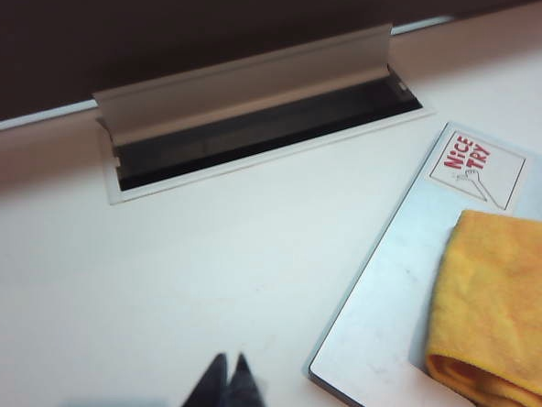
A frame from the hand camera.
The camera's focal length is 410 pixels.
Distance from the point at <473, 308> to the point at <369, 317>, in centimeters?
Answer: About 8.0cm.
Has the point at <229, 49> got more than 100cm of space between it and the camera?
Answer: Nope.
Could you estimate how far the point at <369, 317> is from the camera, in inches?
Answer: About 13.7in.
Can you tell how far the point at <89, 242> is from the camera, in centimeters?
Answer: About 41.7cm.
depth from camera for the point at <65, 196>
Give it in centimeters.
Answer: About 45.0cm.
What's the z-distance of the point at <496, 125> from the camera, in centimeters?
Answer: About 49.6cm.
